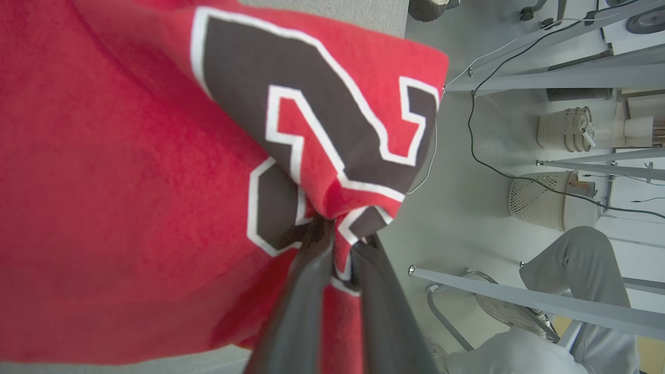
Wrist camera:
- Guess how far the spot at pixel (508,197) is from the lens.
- 5 feet.
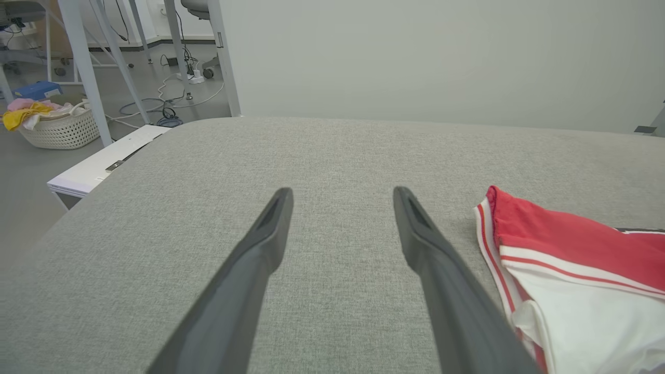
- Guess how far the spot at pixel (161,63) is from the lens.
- 7 feet.
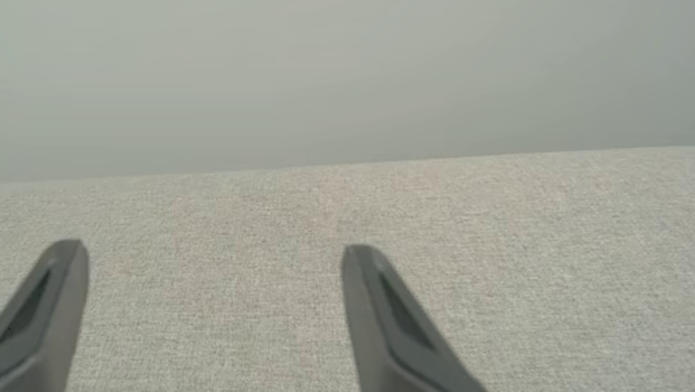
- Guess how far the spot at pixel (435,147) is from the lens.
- 2 feet.
